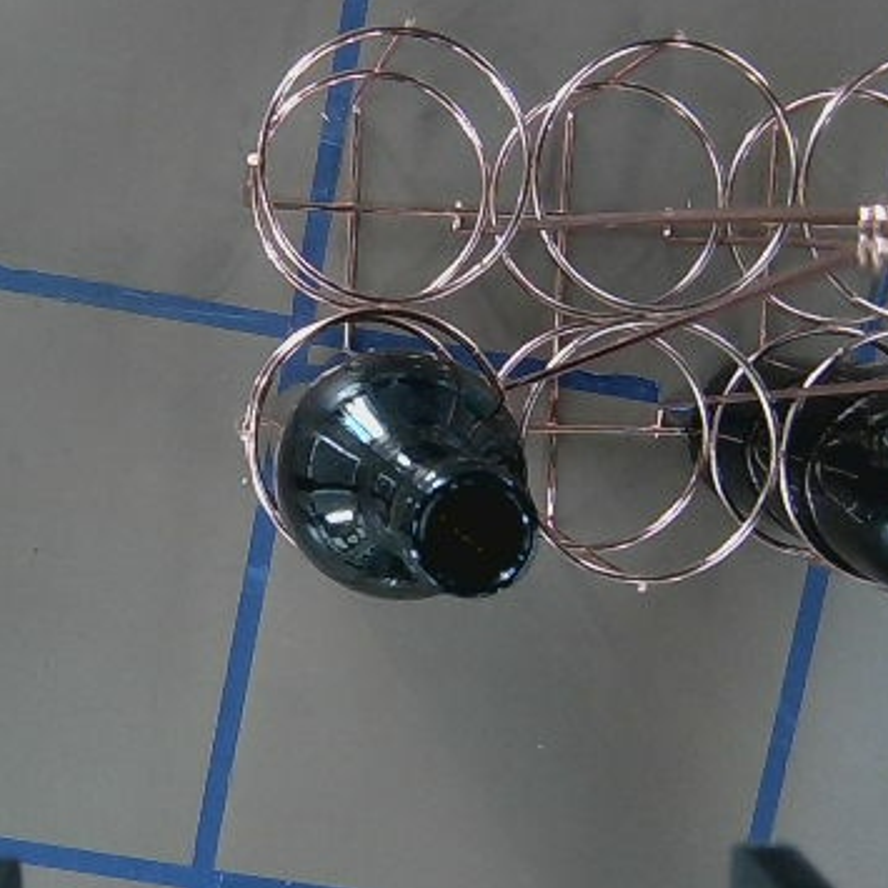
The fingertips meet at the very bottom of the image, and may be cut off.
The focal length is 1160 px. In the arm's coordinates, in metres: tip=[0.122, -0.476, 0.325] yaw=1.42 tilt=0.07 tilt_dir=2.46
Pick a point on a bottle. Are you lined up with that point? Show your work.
Bottle: pixel (373, 428)
Where the gripper would land: (289, 560)
Error right in the picture ≈ 0.017 m
Error up in the picture ≈ 0.058 m
Picture right, in the arm's axes = (cos(yaw), sin(yaw)) = (cos(1.42), sin(1.42)) = (0.150, 0.989)
Picture up, in the arm's axes = (-sin(yaw), cos(yaw)) = (-0.989, 0.150)
Move = error right × picture right + error up × picture up = 0.017 × (0.150, 0.989) + 0.058 × (-0.989, 0.150) = (-0.055, 0.026) m
Goal = tip + move = (0.122, -0.476) + (-0.055, 0.026) = (0.067, -0.450) m
Distance to move = √((-0.055)² + 0.026²) = 0.061 m
Lined up (within 0.02 m)? 0.061 ≥ 0.02, so no
